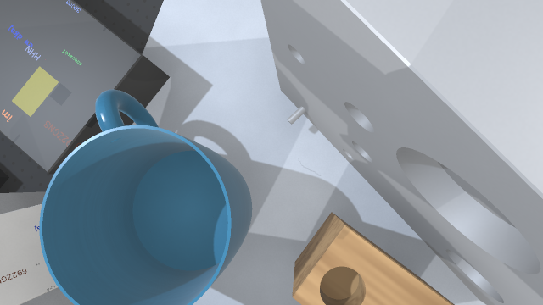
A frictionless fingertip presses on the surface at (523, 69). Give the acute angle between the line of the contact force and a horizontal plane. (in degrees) 90
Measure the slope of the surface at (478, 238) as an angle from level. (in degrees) 45
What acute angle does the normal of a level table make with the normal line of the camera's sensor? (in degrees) 7
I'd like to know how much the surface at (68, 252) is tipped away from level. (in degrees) 90
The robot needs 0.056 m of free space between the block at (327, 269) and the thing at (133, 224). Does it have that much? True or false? False.
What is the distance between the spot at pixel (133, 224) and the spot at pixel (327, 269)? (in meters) 0.131
